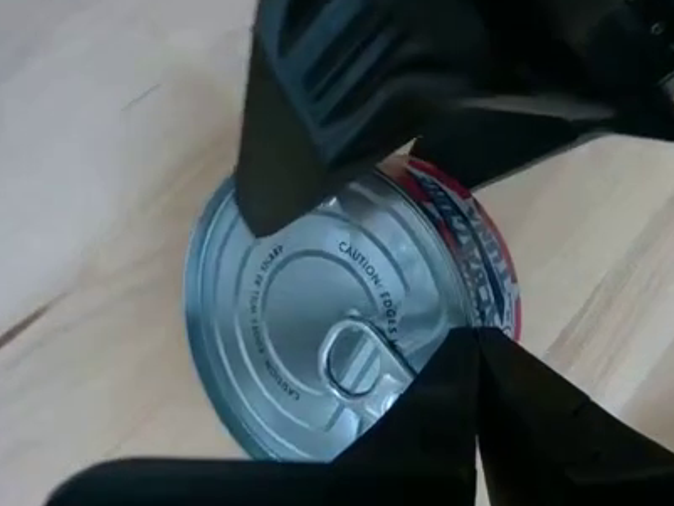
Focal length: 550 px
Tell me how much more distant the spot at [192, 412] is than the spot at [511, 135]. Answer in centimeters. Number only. 3.8
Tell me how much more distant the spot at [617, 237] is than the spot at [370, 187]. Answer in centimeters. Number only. 9.9
